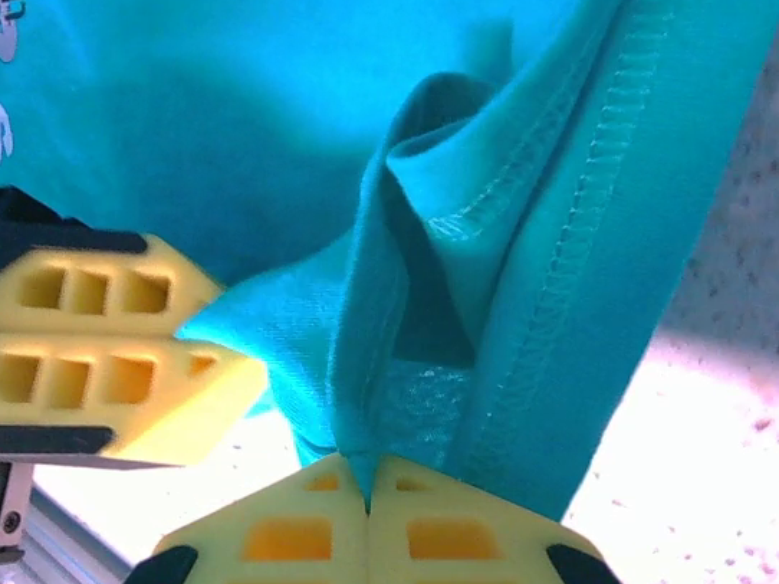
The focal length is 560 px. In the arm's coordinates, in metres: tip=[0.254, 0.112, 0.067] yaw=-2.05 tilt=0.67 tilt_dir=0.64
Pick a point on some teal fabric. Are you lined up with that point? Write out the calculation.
Teal fabric: at (492, 164)
Going straight down, the gripper lands at: (451, 420)
Gap right in the image ≈ 0.010 m
Gap up in the image ≈ 0.052 m
Image right, in the arm's axes = (cos(yaw), sin(yaw)) = (cos(-2.05), sin(-2.05)) = (-0.461, -0.887)
Image up, in the arm's axes = (-sin(yaw), cos(yaw)) = (0.887, -0.461)
Move = gap right · image right + gap up · image up = 0.010 · (-0.461, -0.887) + 0.052 · (0.887, -0.461) = (0.042, -0.033) m
Goal = tip + move = (0.254, 0.112) + (0.042, -0.033) = (0.296, 0.079) m
Distance to move = √(0.042² + (-0.033)²) = 0.053 m
Lined up (within 0.02 m)? 0.053 ≥ 0.02, so no
